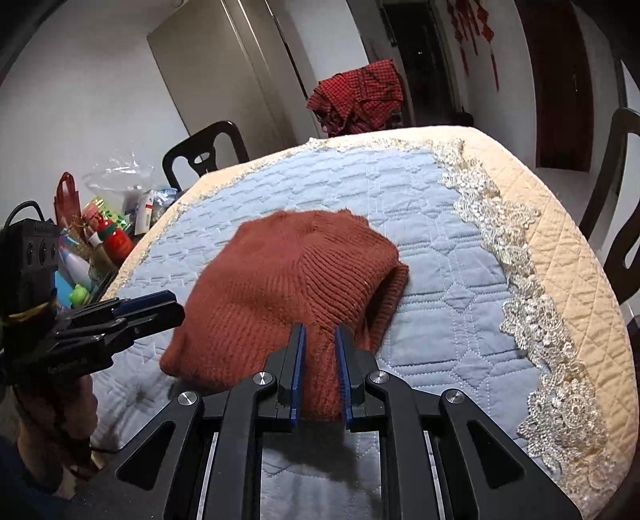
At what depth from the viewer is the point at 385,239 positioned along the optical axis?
0.619 ft

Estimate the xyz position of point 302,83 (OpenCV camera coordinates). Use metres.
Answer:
(-0.092, -1.077, 1.144)

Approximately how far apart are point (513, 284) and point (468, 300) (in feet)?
0.141

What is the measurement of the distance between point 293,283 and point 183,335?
9.3 cm

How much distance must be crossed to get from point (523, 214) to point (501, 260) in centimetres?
9.0

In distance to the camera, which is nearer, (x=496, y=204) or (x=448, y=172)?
(x=496, y=204)

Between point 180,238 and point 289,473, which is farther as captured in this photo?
point 180,238

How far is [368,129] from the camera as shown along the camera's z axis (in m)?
0.942

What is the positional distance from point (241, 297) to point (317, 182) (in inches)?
10.19

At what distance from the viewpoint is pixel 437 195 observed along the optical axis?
251 mm

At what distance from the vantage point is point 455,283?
16.7cm

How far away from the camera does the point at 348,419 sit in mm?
65

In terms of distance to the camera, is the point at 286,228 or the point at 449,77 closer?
the point at 286,228

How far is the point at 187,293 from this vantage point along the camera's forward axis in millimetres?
259

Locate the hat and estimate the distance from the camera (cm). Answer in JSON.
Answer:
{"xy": [287, 288], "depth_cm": 15.8}

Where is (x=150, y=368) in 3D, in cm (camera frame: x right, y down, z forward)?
(-16.6, 10.0, 18.8)

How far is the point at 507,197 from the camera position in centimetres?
21.5

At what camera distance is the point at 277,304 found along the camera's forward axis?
152 mm
